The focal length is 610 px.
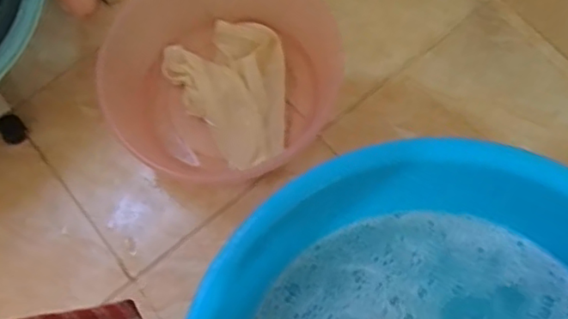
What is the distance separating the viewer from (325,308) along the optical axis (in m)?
0.675

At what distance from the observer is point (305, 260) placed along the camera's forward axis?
0.690m

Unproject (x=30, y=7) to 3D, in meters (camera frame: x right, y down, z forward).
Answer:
(-0.290, -0.173, 0.707)

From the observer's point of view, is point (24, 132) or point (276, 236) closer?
point (276, 236)

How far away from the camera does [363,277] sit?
2.249ft

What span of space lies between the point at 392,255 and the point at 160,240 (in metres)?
0.291

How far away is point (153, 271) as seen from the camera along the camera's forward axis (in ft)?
2.508

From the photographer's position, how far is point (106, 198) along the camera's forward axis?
0.787 m

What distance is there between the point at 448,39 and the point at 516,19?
0.101 metres

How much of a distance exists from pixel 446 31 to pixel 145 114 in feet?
1.367

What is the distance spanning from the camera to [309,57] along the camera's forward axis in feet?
2.627

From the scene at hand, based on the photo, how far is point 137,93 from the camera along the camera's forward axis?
0.818m

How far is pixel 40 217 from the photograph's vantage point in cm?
78.4

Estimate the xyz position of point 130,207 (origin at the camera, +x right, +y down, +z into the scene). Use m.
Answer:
(-0.198, 0.062, 0.785)

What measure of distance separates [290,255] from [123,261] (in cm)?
23.0

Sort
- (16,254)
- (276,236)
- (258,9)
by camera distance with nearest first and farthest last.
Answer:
(276,236)
(16,254)
(258,9)

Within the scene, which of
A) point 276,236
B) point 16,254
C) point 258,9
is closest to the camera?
point 276,236

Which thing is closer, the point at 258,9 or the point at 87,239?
the point at 87,239

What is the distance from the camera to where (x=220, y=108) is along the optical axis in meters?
0.789

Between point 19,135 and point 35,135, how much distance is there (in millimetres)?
21

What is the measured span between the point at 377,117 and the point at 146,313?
0.385 metres

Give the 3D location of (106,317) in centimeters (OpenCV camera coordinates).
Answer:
(-12.8, 11.4, 43.3)
